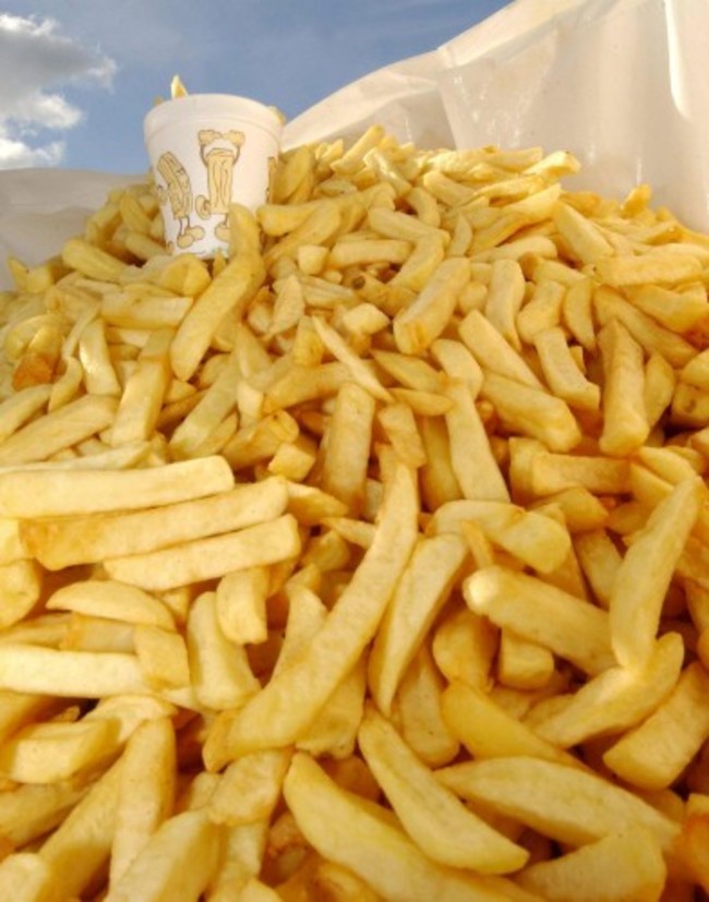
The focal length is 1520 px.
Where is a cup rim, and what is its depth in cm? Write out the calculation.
Position in the image: (207, 111)
Edge pixels: (148, 110), (275, 110)
Apparent size = 275 - 148 = 127 px
Real size ~ 8.6 cm
Distance from the camera = focal length * real size / apparent size = 1520 * 8.6 / 127 = 102.9 cm
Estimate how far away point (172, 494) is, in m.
0.796
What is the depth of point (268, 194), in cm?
106.5
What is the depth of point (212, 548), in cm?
78.0
